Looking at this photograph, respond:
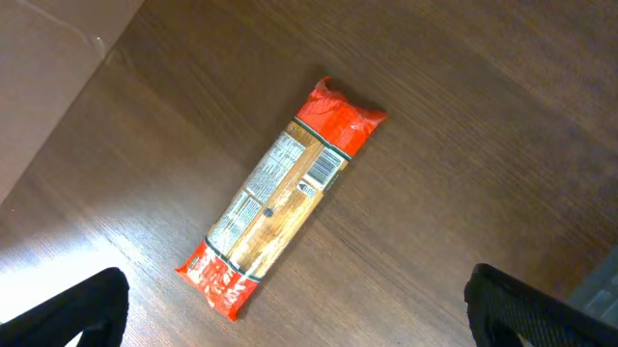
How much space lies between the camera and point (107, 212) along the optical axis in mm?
425

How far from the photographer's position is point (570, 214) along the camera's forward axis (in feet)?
1.12

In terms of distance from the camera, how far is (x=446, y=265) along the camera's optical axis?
1.178 feet

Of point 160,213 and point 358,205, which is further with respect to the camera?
point 160,213

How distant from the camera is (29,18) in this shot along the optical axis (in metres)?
0.34

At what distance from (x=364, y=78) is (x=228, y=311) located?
326mm

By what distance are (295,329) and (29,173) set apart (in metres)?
0.43

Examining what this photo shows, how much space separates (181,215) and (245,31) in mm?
253

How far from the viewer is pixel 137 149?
16.54 inches

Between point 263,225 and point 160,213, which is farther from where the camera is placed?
point 160,213

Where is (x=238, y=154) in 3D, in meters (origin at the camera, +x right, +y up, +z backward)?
(-0.090, 0.025, -0.399)

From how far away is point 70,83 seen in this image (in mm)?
417

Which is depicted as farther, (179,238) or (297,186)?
(179,238)

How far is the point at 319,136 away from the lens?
1.149 feet

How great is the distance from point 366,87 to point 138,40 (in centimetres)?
31.5

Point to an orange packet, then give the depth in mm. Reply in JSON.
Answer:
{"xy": [280, 197], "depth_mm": 358}

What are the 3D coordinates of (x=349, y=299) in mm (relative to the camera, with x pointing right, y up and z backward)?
(47, -150, -375)

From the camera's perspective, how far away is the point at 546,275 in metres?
0.34
